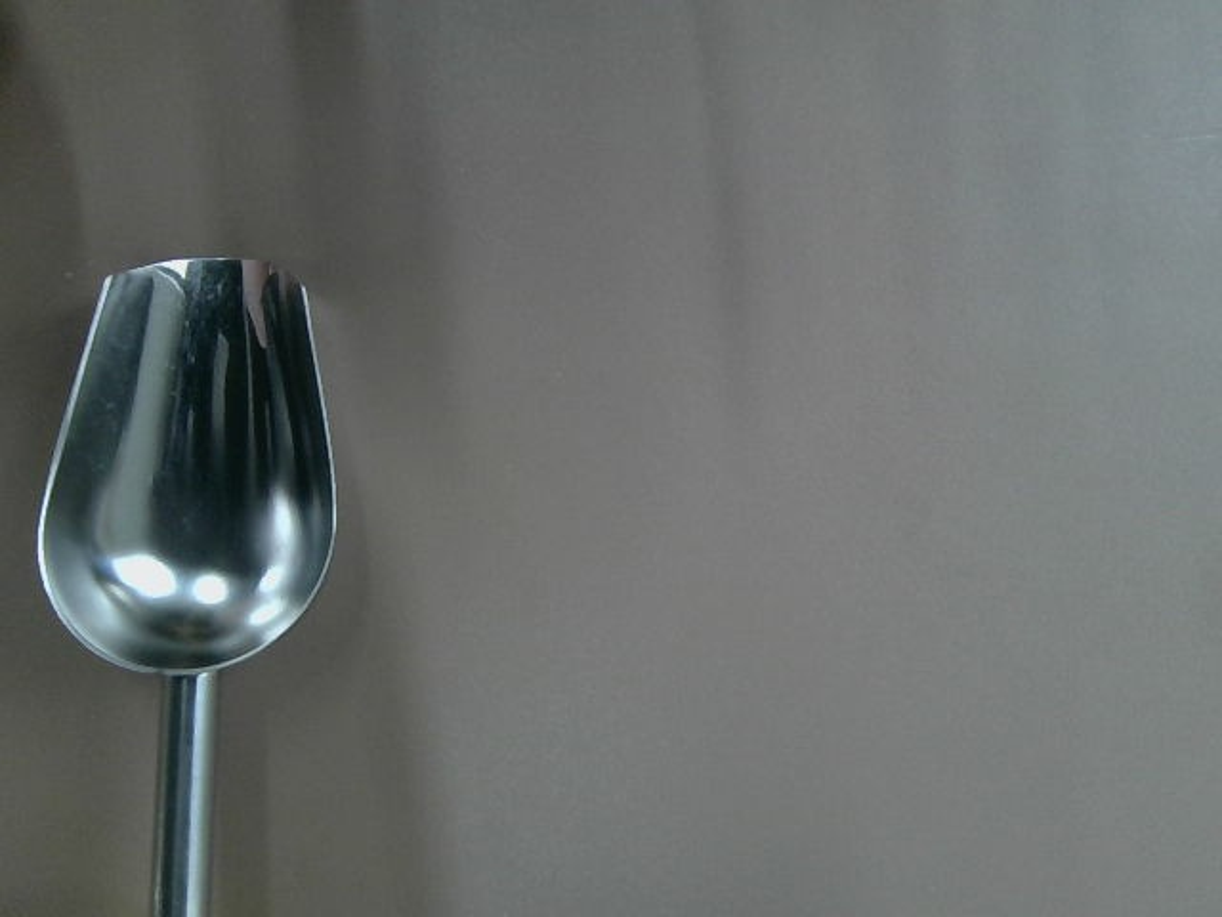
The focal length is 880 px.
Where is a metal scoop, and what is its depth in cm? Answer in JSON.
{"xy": [193, 469], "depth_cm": 30.7}
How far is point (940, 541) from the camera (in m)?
0.356
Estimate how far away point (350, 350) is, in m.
0.336
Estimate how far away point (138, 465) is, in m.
0.304
